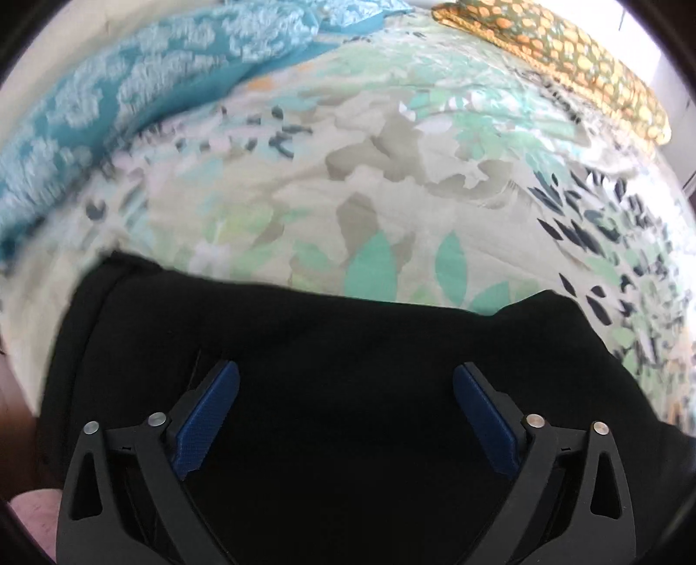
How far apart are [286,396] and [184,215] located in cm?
16.0

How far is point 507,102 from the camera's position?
0.286 meters

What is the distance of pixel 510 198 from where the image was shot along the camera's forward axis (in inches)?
7.79

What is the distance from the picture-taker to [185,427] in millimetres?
61

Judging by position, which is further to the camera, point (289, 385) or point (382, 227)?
point (382, 227)

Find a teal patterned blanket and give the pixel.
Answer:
[130,87]

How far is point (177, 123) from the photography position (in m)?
0.237

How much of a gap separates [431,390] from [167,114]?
0.401 m

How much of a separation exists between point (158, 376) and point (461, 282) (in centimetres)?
17.4

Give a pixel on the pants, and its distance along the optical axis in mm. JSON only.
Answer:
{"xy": [330, 347], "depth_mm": 110}

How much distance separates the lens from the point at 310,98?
0.250 metres

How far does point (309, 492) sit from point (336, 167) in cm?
21.3

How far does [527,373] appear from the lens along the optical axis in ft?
0.344

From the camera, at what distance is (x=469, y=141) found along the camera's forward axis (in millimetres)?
229

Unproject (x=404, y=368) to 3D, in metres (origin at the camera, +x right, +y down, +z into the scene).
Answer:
(0.025, 0.034, 0.109)

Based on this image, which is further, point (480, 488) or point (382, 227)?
point (382, 227)

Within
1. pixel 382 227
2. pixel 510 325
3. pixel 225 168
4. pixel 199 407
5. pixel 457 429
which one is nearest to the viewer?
pixel 199 407

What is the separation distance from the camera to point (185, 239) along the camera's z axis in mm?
167

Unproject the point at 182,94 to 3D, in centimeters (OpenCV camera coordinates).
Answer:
(-20.6, -24.6, 22.9)
